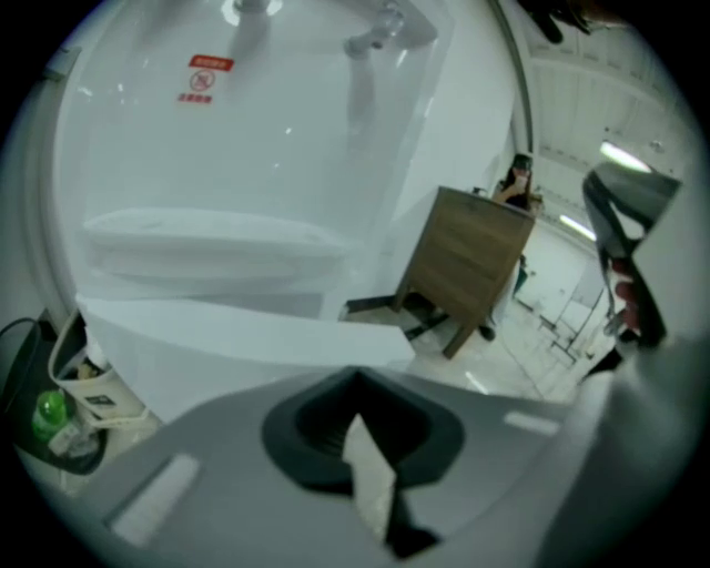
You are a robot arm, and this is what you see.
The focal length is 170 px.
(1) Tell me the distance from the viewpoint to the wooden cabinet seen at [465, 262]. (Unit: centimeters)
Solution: 66.5 cm
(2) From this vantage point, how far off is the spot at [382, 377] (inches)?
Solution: 3.4 in
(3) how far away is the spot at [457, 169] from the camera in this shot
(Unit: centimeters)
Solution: 72.4 cm
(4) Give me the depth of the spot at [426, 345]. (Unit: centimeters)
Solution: 78.0 cm
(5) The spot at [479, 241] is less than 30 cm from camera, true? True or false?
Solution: False
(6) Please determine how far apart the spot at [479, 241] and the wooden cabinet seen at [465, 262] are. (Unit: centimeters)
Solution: 11.1 cm
